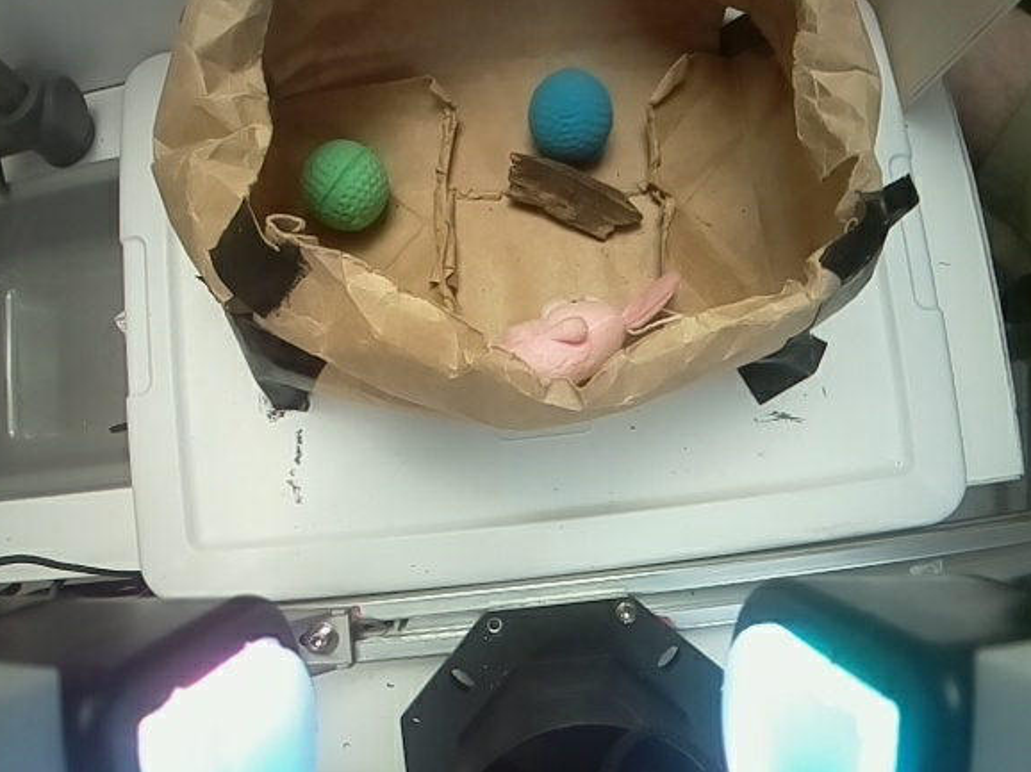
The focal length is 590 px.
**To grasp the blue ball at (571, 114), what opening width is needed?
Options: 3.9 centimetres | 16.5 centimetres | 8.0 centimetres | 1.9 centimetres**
3.9 centimetres

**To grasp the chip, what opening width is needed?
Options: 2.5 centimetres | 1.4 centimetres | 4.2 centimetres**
2.5 centimetres

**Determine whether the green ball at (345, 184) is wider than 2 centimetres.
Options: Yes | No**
Yes

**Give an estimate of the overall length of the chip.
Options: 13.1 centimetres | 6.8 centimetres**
6.8 centimetres

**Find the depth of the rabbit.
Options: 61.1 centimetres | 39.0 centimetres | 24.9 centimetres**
24.9 centimetres

